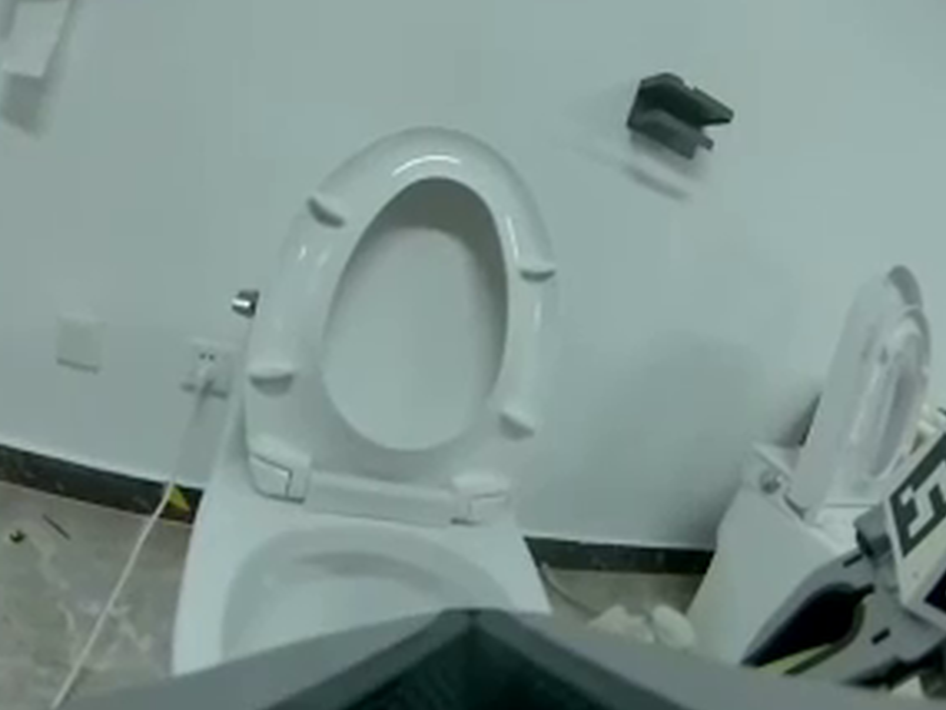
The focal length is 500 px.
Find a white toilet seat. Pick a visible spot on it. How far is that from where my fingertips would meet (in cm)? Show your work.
Where the fingertips would meet: pixel (514, 598), depth ≈ 11.0 cm
White toilet seat: pixel (307, 442), depth ≈ 54.5 cm
Forward = object depth - fingertip depth = 54.5 - 11.0 = 43.5 cm
Right of the fingertips ≈ -20.2 cm
Down from the fingertips ≈ 3.1 cm
Distance = √(forward² + right² + down²) = √(43.5² + (-20.2)² + 3.1²) = 48.1 cm
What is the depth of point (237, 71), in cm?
71.3
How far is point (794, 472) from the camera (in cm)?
89.3
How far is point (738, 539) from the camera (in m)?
0.99
